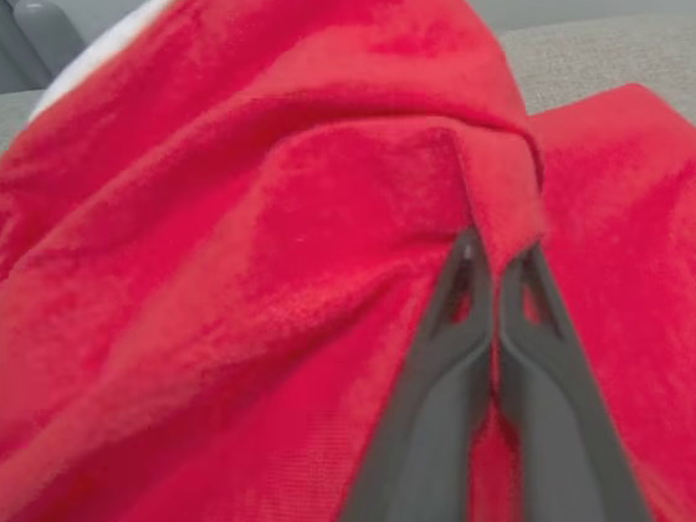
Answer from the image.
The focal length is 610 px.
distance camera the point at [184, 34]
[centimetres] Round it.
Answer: Approximately 14 cm.
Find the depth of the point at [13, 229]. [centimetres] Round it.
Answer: Approximately 17 cm.
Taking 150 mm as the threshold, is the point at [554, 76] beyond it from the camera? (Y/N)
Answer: Y.
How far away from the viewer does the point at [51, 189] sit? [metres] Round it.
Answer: Approximately 0.16 m.
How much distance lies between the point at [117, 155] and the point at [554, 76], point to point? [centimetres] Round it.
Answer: Approximately 21 cm.
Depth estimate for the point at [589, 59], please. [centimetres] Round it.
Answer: Approximately 29 cm.
